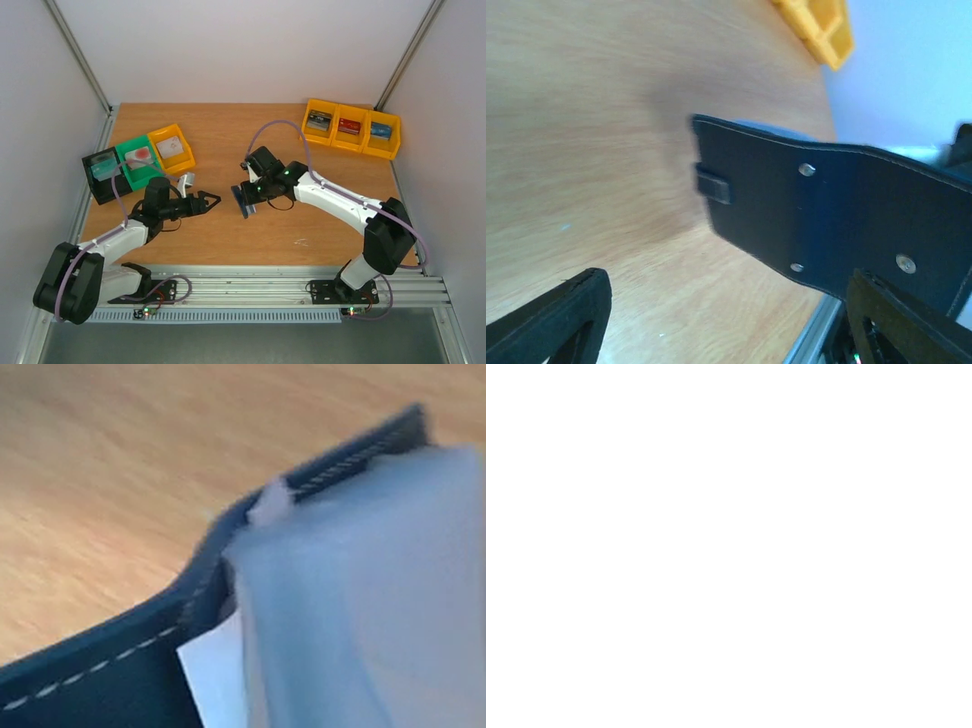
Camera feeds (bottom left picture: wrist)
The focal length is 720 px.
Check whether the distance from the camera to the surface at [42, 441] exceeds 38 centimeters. No.
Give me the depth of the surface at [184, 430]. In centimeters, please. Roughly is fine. About 24 centimeters.
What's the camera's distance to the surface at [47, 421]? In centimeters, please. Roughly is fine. About 26 centimeters.
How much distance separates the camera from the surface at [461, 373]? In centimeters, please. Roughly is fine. About 21 centimeters.
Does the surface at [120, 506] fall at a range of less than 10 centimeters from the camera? No.
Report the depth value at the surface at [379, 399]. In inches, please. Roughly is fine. About 8 inches.
